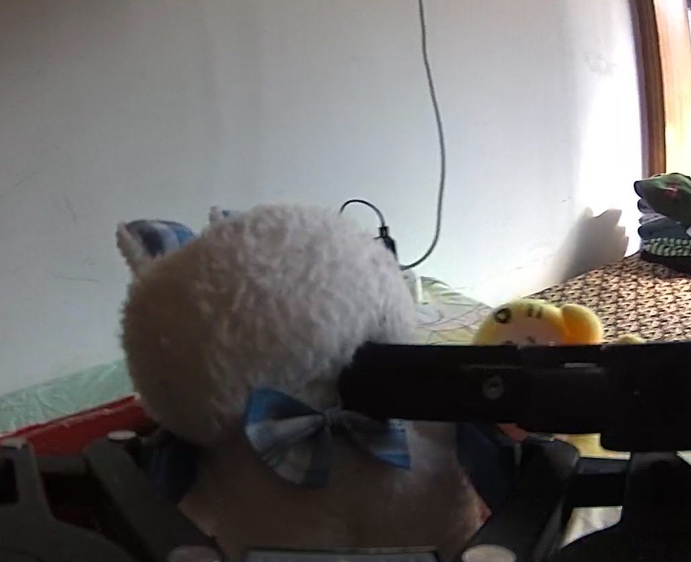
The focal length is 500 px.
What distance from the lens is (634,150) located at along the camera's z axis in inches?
47.95

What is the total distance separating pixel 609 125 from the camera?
1137 mm

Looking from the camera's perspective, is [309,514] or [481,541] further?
[309,514]

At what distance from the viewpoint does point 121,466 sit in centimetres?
8.4

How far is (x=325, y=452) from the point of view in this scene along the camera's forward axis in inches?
4.28

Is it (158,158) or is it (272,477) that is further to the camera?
(158,158)

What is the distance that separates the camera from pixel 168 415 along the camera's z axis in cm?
11.0

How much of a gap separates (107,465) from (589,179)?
127.2 centimetres

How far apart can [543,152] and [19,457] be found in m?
1.12

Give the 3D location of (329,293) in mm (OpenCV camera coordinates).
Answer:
(-4, 3, 116)

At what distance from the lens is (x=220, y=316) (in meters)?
0.11

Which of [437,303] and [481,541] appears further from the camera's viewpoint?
[437,303]

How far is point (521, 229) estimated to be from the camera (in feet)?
3.41

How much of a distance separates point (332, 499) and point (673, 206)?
47.83 inches

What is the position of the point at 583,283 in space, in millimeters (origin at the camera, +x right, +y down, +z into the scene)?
(530, 3, 1031)

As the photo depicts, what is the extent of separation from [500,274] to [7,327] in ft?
3.03

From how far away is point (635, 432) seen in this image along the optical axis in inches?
3.36

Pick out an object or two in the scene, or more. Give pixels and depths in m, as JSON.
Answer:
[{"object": "black bar", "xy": [531, 387], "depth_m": 0.098}, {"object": "yellow plush", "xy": [538, 324], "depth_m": 0.407}, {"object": "white plush rabbit", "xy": [261, 308], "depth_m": 0.111}]
